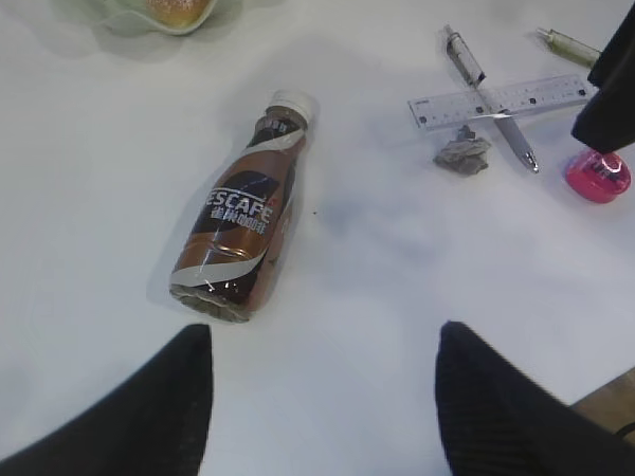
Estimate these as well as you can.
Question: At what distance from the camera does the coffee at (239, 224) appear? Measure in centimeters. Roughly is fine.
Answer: About 31 cm.

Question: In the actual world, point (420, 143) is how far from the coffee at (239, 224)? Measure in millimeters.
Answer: About 172 mm.

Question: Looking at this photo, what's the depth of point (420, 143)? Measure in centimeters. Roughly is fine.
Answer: About 41 cm.

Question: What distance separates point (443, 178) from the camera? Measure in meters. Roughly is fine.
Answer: About 0.40 m.

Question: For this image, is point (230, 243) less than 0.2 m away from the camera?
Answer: No.

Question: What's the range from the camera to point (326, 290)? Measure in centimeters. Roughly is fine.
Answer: About 36 cm.

